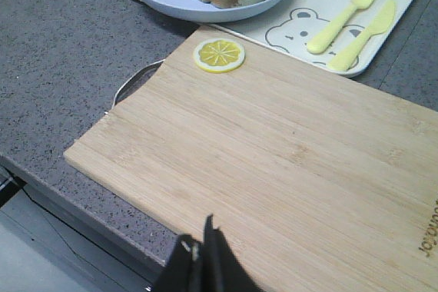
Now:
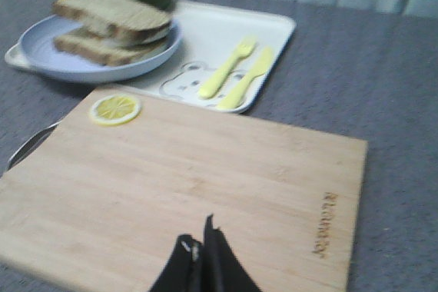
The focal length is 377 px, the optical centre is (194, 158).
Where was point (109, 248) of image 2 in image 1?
[209, 201]
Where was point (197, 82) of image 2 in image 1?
[306, 33]
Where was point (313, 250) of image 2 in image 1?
[419, 247]
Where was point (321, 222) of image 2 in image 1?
[432, 218]
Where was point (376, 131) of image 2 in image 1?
out of view
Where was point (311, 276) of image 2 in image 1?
[413, 270]
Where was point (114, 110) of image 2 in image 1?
[218, 55]
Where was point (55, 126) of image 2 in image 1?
[159, 64]
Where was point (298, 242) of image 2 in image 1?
[403, 232]
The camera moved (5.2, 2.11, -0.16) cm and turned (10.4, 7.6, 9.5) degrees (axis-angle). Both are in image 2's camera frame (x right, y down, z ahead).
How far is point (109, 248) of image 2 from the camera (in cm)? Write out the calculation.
In image 1: (209, 201)
Lens distortion: small
Corrected for the turn = (209, 201) rotated by (-10.4, -7.6, -9.5) degrees = (172, 274)
Disparity in x = 172 − 109 = 63 px
Pixels from centre = 172 − 194 = -22 px
Depth = (focal length × move right − pixels from centre × move ahead) / disparity = (377 × 5.2 − (-22) × (-0.16)) / 63 = (1960.4 − 3.52) / 63 = 1956.88 / 63 = 31.1 cm
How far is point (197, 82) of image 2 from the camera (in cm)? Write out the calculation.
In image 1: (306, 33)
Lens distortion: small
Corrected for the turn = (306, 33) rotated by (-10.4, -7.6, -9.5) degrees = (235, 96)
Disparity in x = 235 − 197 = 38 px
Pixels from centre = 235 − 194 = 41 px
Depth = (focal length × move right − pixels from centre × move ahead) / disparity = (377 × 5.2 − 41 × (-0.16)) / 38 = (1960.4 − (-6.56)) / 38 = 1966.96 / 38 = 51.8 cm
